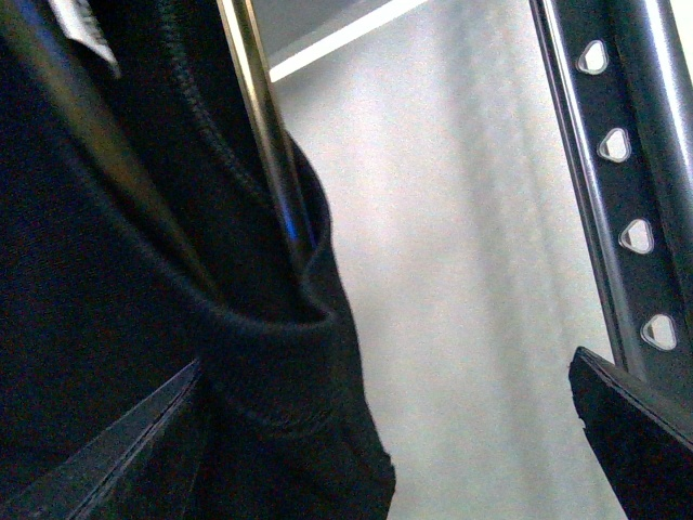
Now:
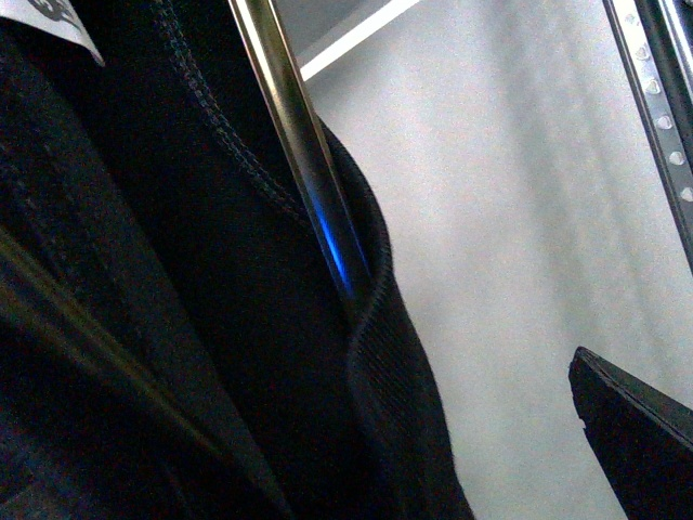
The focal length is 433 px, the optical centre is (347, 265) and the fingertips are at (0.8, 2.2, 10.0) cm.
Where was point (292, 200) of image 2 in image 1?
[259, 188]
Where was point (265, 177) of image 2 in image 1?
[239, 169]
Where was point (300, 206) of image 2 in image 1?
[266, 192]
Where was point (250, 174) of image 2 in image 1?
[226, 166]
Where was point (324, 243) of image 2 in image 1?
[281, 218]
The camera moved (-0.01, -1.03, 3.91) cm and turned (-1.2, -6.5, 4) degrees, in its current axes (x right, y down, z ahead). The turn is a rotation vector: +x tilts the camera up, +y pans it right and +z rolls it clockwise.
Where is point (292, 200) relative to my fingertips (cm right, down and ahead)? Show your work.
Match in image 1: (259, 188)
Lens distortion: small
Corrected for the turn = (259, 188) rotated by (1.2, 6.5, -4) degrees = (304, 185)
Parallax in y = 185 − 200 = -15 px
Pixels from centre = 185 − 265 = -80 px
Depth = (focal length × move down − pixels from centre × move ahead) / parallax = (433 × (-1.03) − (-80) × 3.91) / (-15) = (-445.99 − (-312.8)) / (-15) = -133.19 / (-15) = 8.9 cm
Right of the camera = (x − centre x) × depth / focal length = (292 − 347) × 8.9 / 433 = -1.1 cm
Down from the camera = (y − centre y) × depth / focal length = (200 − 265) × 8.9 / 433 = -1.3 cm
From the fingertips = (right, down, depth) − fingertips = (-1.1, -1.3, 8.9) − (0.8, 2.2, 10.0) = (-1.9, -3.5, -1.1) cm
Between the fingers? no
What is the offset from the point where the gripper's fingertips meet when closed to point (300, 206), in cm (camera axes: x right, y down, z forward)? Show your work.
Match in image 1: (266, 192)
Lens distortion: small, but there's too little parallax to triangulate reliably
Estimated depth ≈ 9.5 cm
Right of the camera = (x − centre x) × depth / focal length = (300 − 347) × 9.5 / 433 = -1.0 cm
Down from the camera = (y − centre y) × depth / focal length = (206 − 265) × 9.5 / 433 = -1.3 cm
From the fingertips = (right, down, depth) − fingertips = (-1.0, -1.3, 9.5) − (0.8, 2.2, 10.0) = (-1.8, -3.5, -0.5) cm
Between the fingers? no
